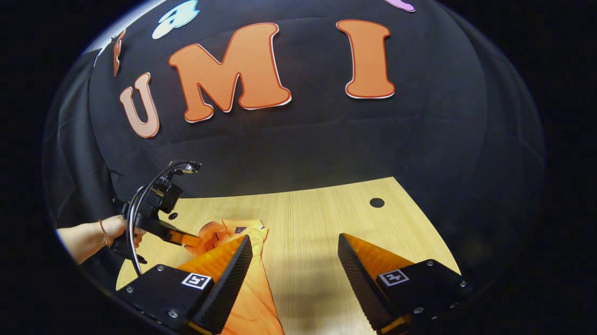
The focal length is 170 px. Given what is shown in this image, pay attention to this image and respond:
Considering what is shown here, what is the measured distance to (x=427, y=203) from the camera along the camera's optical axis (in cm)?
73.0

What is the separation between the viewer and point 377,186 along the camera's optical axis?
25.09 inches

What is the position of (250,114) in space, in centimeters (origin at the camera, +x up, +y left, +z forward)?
(18.6, 14.6, 48.7)

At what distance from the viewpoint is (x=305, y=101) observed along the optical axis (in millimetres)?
465

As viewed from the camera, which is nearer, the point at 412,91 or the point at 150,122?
the point at 412,91

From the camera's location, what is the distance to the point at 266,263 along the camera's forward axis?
0.39 metres

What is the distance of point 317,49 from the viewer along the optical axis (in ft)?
1.19

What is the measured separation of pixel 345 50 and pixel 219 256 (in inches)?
21.65

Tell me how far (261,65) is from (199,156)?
43.3 cm

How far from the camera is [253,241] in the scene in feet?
1.51

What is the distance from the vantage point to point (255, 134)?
534 mm

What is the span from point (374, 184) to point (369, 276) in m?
0.64

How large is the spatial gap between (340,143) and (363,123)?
0.11m

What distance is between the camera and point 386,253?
9.8 cm

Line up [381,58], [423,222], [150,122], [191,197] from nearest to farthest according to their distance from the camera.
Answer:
[381,58], [423,222], [150,122], [191,197]

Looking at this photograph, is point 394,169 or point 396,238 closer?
point 396,238

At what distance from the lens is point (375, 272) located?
7.8 cm

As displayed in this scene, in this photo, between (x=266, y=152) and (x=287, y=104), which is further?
(x=266, y=152)

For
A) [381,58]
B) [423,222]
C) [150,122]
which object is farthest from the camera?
[150,122]

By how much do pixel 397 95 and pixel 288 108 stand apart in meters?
0.35

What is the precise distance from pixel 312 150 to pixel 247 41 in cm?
45.5

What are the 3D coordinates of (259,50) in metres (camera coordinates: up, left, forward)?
(0.370, 0.103, 0.360)

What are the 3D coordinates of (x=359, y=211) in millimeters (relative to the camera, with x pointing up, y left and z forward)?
(-165, -206, 530)
